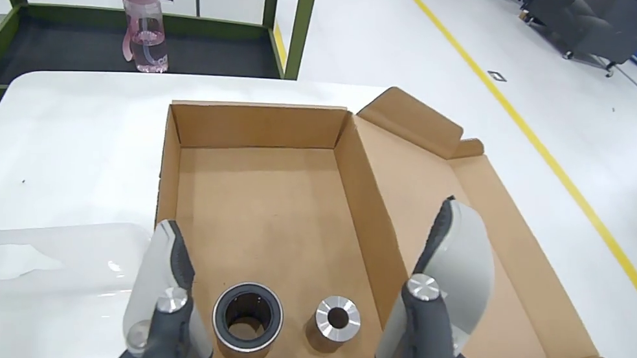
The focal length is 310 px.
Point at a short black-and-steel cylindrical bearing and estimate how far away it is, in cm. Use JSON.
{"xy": [248, 303], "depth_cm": 25.2}
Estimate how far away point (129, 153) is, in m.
0.376
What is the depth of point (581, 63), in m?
2.686
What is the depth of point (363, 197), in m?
0.355
